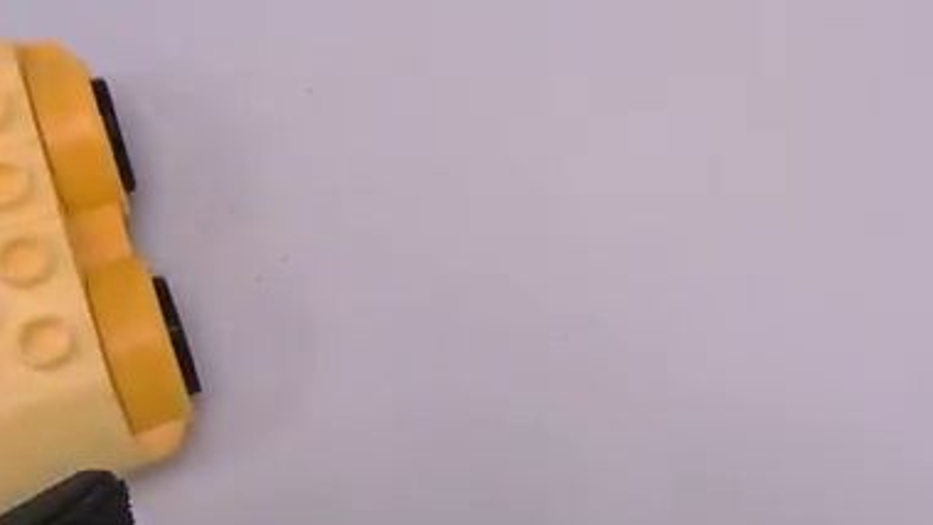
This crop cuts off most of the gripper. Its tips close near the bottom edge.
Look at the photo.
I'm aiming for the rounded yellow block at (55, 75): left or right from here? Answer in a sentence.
Horizontally, the rounded yellow block at (55, 75) is offset from the gripper to the left.
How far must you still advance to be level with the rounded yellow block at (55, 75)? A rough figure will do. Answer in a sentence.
The remaining forward travel before the fingers are even with the rounded yellow block at (55, 75) is 11 centimetres.
